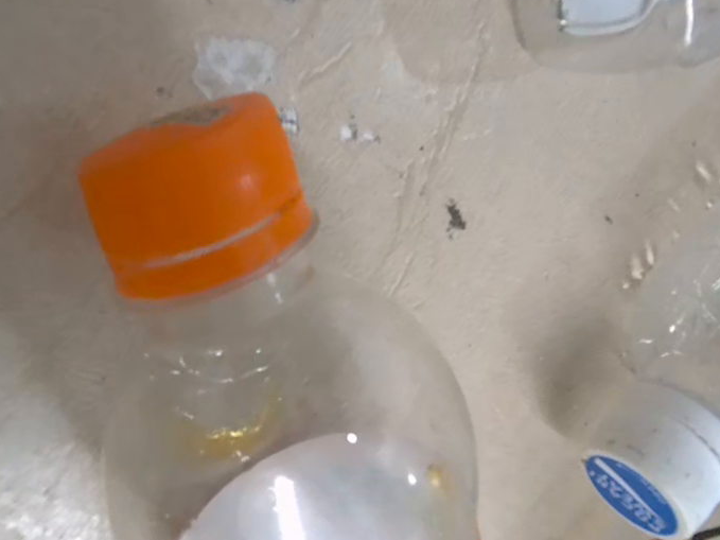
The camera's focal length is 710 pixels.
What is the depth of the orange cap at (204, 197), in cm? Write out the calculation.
Physical size ≈ 2.8 cm
Opposite edges: (98, 236), (294, 164)
Size in pixels = √((294 - 98)² + (236 - 164)²) = 209 px
Depth = focal length × physical size / size in pixels = 710 × 2.8 / 209 = 9.5 cm
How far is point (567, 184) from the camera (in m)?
0.183
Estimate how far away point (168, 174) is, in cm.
8.9
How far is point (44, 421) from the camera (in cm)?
13.2
